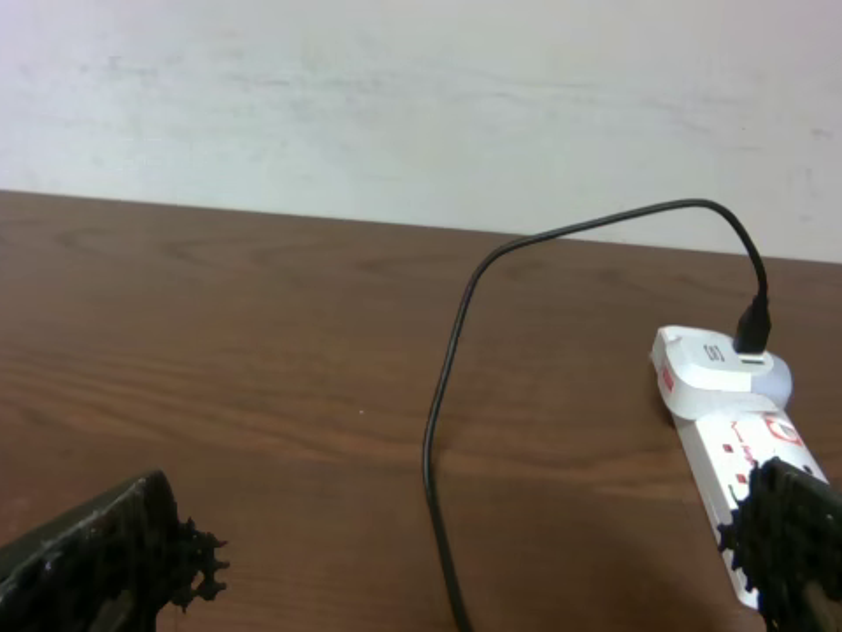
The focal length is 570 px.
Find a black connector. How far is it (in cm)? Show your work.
Position in the image: (751, 336)
Edge pixels: (746, 353), (765, 295)
Size in the image = sqrt((765 - 746)^2 + (353 - 295)^2) = 61 px
Real size: about 3.7 cm
Distance = focal length * real size / size in the image = 570 * 3.7 / 61 = 34.6 cm
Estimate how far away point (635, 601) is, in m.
0.260
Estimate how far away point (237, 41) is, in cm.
54.7
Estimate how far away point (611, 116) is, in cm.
54.9
